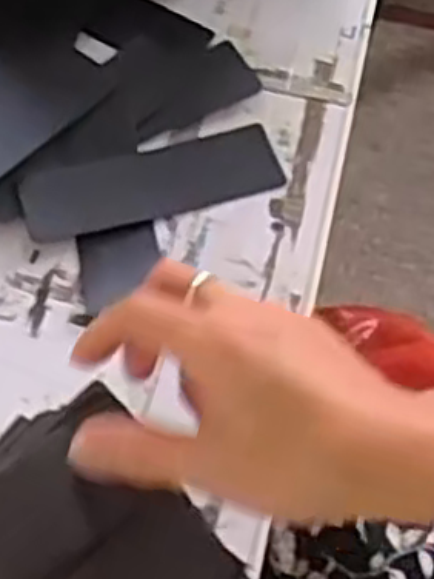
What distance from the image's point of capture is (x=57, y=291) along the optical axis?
1.794 feet

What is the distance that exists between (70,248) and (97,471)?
0.614 ft

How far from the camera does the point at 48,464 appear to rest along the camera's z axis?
422 mm

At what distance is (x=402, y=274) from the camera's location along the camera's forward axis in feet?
4.794

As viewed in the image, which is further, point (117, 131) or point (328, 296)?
point (328, 296)

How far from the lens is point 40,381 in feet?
1.701

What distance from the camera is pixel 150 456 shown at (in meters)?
0.386

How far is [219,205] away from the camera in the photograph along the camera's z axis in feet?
1.894

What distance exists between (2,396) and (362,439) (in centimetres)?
21.3

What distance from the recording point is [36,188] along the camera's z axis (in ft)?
1.869

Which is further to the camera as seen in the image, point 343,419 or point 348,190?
point 348,190

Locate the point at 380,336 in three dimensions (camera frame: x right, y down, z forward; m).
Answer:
(0.200, 0.056, 1.270)

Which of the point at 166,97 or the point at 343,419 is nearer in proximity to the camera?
the point at 343,419

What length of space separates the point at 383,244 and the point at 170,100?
3.064ft

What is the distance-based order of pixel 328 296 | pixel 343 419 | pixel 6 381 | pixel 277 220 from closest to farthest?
pixel 343 419 < pixel 6 381 < pixel 277 220 < pixel 328 296

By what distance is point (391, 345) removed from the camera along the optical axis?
1.255m

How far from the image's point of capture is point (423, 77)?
1.636m

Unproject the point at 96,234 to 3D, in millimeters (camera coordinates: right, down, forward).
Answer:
(-67, -30, 564)

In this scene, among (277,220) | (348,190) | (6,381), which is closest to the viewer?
(6,381)

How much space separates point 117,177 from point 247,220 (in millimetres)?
78

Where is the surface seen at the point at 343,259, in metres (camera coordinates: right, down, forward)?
(0.179, -0.044, 1.455)

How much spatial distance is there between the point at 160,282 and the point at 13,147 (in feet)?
0.670

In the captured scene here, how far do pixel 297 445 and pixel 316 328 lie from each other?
0.058 m
